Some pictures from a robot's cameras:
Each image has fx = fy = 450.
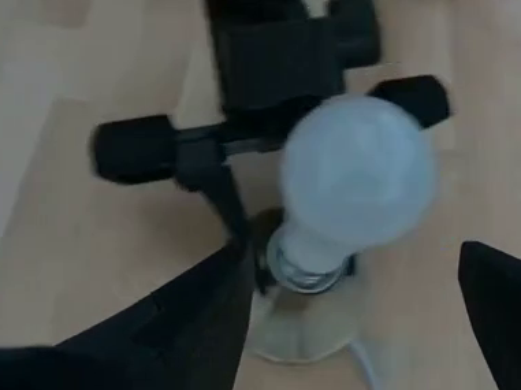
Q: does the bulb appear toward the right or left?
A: Right
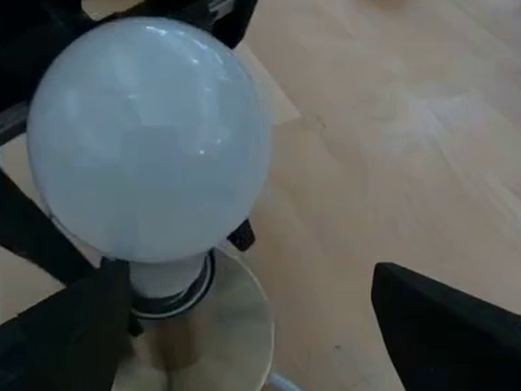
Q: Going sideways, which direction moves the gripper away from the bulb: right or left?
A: Right
